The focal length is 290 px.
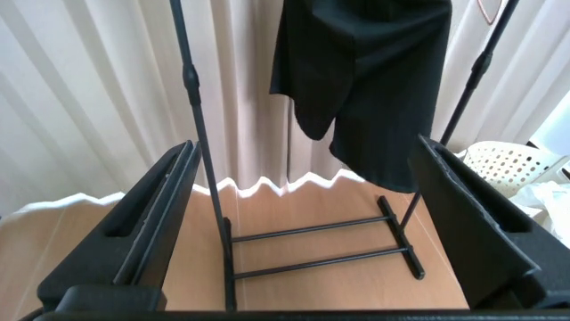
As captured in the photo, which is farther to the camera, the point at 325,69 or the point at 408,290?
the point at 408,290

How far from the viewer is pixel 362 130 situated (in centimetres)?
69.1

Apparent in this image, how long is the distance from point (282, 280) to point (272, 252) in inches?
5.14

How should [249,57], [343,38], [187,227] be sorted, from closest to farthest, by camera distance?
[343,38]
[249,57]
[187,227]

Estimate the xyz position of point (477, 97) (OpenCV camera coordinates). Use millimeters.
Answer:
(912, -303, 1347)

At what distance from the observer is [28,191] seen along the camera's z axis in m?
1.322

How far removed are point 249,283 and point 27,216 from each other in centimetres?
116.2

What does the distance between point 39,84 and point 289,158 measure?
0.985 meters

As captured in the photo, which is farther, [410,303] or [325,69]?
[410,303]

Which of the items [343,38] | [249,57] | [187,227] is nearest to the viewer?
[343,38]

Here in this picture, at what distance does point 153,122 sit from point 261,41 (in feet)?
1.754

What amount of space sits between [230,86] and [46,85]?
2.030ft

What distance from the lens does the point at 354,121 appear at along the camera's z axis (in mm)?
696

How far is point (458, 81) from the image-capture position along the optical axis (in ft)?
4.173

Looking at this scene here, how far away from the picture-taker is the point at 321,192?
4.987 ft

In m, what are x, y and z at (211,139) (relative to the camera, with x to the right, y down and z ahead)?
(-0.307, -0.099, 1.267)

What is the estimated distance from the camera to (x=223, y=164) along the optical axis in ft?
4.552

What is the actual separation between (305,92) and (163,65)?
1.848ft

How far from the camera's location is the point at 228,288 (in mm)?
1123

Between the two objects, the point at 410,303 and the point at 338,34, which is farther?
the point at 410,303

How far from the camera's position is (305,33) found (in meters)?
0.651

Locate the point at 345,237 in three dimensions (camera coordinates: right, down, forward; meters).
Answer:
(0.282, 0.338, 1.308)

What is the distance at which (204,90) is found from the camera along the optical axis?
1099mm
